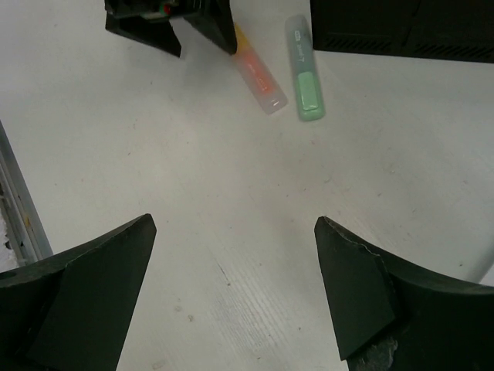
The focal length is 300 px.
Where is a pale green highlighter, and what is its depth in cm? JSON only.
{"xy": [311, 110], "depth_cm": 28.6}
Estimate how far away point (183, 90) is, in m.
0.345
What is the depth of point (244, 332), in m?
0.267
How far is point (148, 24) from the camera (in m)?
0.308
